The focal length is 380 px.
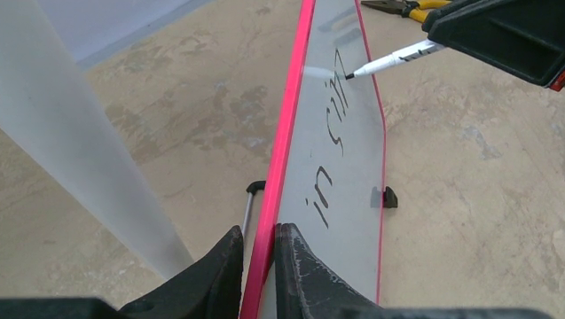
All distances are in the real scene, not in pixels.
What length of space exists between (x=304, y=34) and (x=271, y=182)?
0.270ft

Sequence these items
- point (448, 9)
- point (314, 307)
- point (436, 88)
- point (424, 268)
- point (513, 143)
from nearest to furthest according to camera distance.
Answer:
1. point (314, 307)
2. point (448, 9)
3. point (424, 268)
4. point (513, 143)
5. point (436, 88)

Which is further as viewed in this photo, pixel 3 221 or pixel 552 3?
pixel 3 221

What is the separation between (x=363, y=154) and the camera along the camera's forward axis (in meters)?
0.317

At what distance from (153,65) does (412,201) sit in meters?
0.391

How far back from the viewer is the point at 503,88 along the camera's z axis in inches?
21.40

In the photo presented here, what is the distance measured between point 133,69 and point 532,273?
1.833 ft

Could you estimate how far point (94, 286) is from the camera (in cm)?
38.9

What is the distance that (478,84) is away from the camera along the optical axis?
54.5 cm

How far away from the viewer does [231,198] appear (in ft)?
1.452

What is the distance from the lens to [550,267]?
42.0cm

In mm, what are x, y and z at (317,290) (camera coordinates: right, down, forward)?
(8, 30, 86)

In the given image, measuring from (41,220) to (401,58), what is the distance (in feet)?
1.338

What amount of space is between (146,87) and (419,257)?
1.333ft

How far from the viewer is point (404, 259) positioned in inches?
16.40

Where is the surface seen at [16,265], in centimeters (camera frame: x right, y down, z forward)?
(-28.0, 11.1, 39.6)

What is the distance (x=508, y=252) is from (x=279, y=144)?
0.388m

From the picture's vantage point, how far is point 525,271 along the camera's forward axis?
416mm

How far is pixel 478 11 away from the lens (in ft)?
0.770

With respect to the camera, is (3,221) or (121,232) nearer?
(121,232)

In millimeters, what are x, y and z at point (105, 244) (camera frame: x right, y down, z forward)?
(-192, 92, 410)

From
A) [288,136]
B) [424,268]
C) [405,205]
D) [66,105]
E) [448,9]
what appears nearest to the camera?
[66,105]

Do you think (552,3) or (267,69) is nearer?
(552,3)
